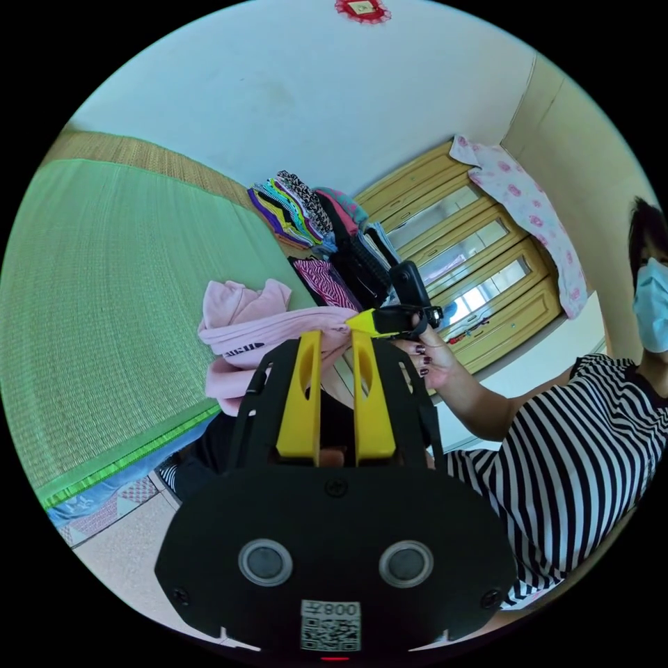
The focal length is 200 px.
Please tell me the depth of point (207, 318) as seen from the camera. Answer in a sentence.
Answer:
I'd say 339 mm.
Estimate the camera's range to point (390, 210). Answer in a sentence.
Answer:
The camera is 1482 mm from point (390, 210).
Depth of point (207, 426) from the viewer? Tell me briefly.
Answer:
Around 294 mm.
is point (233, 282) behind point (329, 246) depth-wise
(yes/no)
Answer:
no
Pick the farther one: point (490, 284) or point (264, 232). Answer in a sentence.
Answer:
It's point (490, 284).
